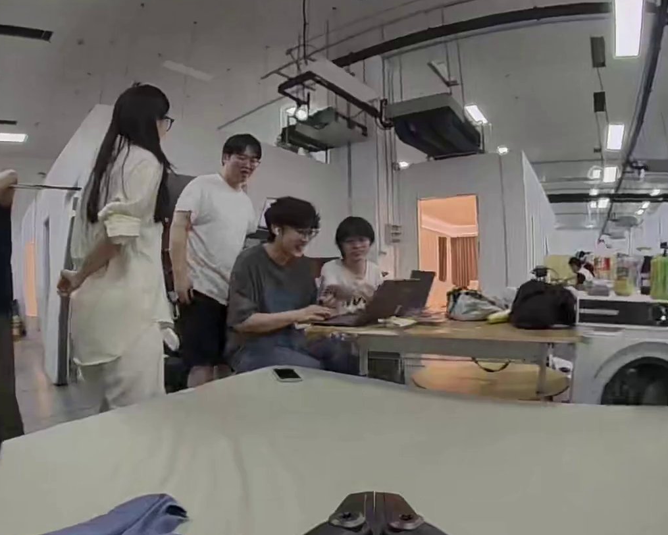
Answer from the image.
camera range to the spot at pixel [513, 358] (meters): 1.21
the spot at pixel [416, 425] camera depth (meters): 0.78
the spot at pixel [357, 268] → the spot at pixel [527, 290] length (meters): 0.95
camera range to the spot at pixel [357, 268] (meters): 1.98
